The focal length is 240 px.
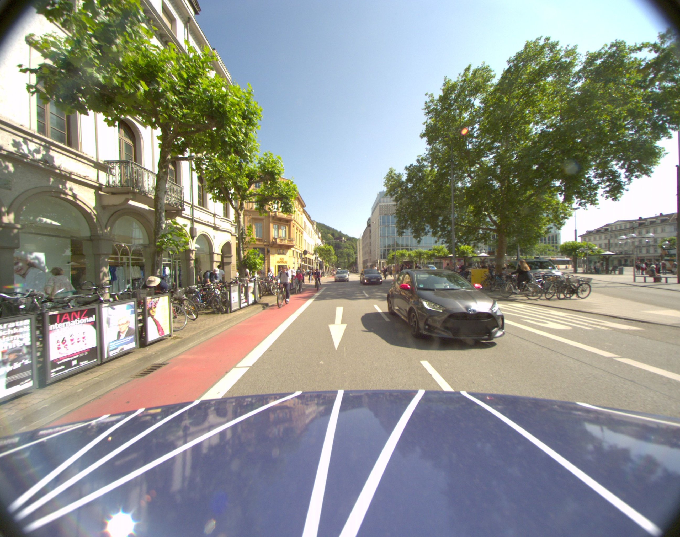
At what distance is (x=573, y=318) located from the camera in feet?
24.8

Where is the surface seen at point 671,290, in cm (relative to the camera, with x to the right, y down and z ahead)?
(1911, 113, 1383)

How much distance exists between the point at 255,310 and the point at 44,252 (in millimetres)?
7010

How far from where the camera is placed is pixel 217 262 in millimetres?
16754

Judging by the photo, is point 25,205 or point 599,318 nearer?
point 25,205

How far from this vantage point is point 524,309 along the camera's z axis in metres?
9.27

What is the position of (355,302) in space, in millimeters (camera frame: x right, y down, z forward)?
(691, 1493, 11447)

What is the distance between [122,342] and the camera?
4.19 meters

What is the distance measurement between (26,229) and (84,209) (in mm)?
1511

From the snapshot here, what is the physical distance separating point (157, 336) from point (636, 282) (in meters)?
30.8

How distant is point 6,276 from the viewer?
6028 millimetres

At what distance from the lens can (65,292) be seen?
6.72m

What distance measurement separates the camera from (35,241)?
7727mm

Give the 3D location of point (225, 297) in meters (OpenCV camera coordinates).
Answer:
(-3.96, 0.90, 8.15)

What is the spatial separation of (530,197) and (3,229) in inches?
1150

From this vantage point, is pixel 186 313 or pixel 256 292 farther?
pixel 256 292

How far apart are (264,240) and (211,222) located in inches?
848

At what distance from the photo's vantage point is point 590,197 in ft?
65.3

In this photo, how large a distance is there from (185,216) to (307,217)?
48.0 m

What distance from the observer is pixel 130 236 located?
1024cm

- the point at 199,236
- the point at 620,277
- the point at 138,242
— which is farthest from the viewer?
the point at 620,277

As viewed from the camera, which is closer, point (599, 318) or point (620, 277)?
point (599, 318)

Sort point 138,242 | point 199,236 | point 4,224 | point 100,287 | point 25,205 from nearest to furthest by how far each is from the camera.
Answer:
1. point 4,224
2. point 25,205
3. point 100,287
4. point 138,242
5. point 199,236
